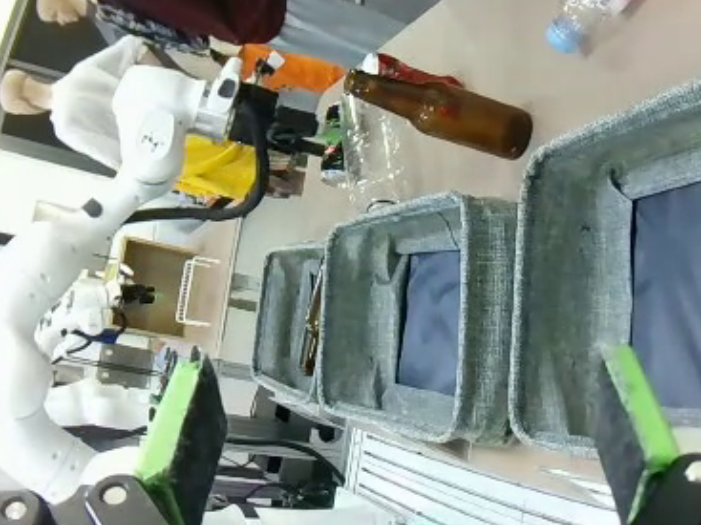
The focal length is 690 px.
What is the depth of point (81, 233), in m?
0.879
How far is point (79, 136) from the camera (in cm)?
256.0
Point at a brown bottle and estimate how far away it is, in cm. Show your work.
Position in the image: (459, 117)
Edge pixels: (347, 79), (530, 140)
Apparent size = sqrt((530 - 347)**2 + (140 - 79)**2) = 193 px
Actual size ~ 19.4 cm
Distance = focal length * actual size / apparent size = 690 * 19.4 / 193 = 69.4 cm
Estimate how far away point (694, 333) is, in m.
0.439
